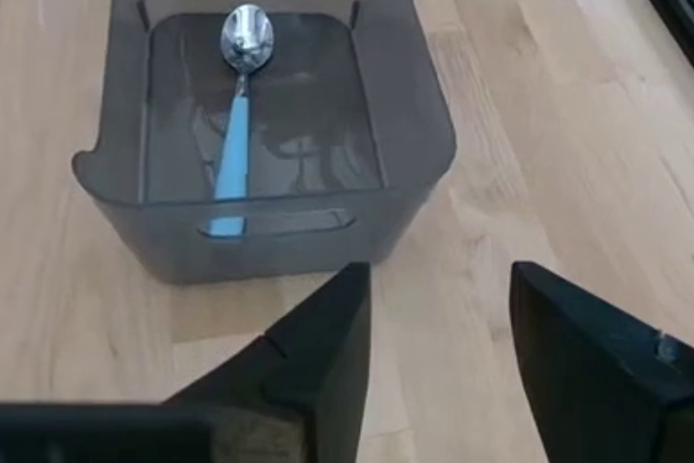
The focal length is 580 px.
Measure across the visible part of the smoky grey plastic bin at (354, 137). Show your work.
Real size ≈ 15.1 cm
Edge pixels: (105, 76), (440, 92)
Size in the image = √((440 − 105)² + (92 − 76)²) = 335 px
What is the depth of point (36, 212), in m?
0.27
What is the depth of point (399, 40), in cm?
27.7
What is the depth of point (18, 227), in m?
0.26
